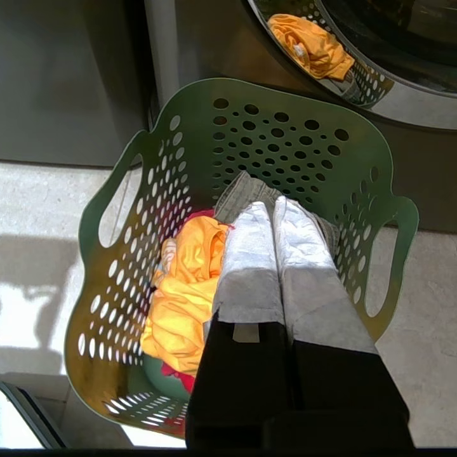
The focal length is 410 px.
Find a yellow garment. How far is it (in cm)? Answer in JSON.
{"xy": [313, 46], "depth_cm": 41.4}
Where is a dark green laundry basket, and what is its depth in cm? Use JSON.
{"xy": [233, 127], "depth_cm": 54.9}
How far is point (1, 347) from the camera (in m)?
0.633
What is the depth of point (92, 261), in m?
0.378
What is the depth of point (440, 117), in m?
0.467
